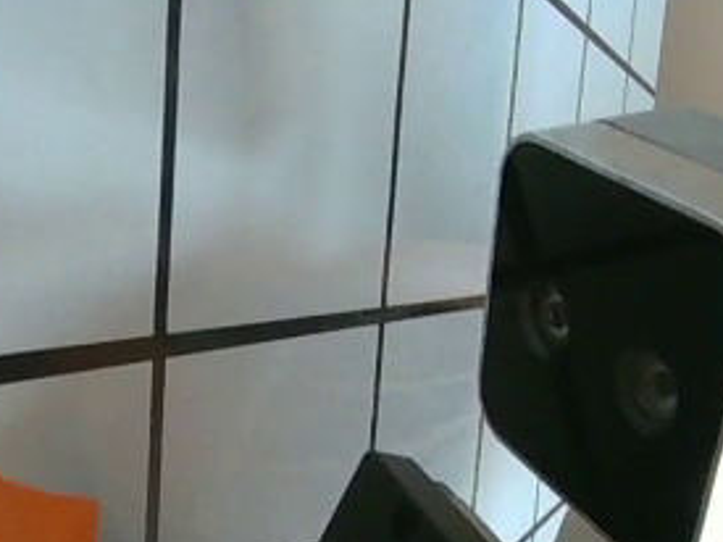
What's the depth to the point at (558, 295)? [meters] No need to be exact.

Somewhere near 0.13 m.

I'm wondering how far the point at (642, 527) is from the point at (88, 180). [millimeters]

Straight line: 84 mm.

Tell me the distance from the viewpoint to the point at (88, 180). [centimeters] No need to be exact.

The point at (88, 180) sits about 14 cm away.

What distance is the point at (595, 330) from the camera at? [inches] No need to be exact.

It's about 5 in away.

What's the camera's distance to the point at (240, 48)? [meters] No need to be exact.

The point at (240, 48) sits about 0.18 m away.

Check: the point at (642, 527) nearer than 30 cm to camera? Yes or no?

Yes.

